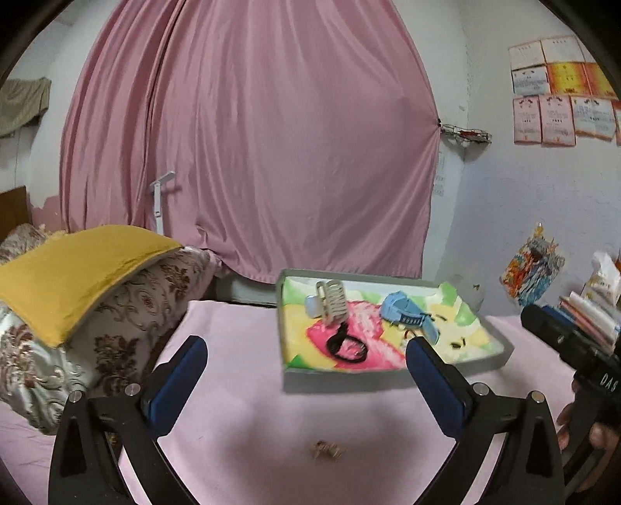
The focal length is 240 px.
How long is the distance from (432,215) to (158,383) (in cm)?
148.1

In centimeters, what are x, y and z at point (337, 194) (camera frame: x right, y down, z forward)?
(15.1, -38.9, 116.9)

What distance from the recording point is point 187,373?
0.082m

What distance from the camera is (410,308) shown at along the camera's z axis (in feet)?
1.142

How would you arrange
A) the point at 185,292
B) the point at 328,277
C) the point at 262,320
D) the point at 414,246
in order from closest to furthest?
the point at 262,320
the point at 328,277
the point at 185,292
the point at 414,246

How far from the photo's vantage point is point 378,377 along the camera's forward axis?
0.207 meters

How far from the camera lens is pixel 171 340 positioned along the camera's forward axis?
0.239 metres

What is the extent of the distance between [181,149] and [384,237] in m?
1.205

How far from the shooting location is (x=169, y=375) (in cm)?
7.0

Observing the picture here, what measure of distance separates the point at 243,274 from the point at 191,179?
585 millimetres

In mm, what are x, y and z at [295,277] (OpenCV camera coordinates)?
(-20, 10, 419)

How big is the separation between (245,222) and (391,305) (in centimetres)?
101.6

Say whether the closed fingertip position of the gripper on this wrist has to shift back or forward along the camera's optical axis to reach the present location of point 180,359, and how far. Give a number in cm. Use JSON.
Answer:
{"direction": "back", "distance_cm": 4.9}

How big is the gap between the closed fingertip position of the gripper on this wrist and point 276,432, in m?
0.112

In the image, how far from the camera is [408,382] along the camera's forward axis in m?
0.220

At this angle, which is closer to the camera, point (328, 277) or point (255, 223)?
point (328, 277)

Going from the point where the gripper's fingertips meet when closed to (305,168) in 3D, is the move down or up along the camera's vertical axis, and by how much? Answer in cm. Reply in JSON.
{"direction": "up", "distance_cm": 54.6}

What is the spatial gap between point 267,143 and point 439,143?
3.150 feet

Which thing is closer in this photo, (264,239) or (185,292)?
(185,292)

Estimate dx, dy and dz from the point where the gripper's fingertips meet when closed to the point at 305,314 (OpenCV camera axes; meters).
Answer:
(-0.003, 0.028, 0.212)

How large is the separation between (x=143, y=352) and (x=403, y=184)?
4.381 ft

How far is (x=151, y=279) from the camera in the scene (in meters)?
0.577

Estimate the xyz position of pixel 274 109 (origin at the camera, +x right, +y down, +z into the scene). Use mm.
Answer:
(-161, -793, 973)

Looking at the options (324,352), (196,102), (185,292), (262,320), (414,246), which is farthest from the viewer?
(414,246)

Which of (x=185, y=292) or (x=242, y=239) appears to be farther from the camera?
(x=242, y=239)

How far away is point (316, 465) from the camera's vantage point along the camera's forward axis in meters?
0.142

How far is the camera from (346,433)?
17.4 centimetres
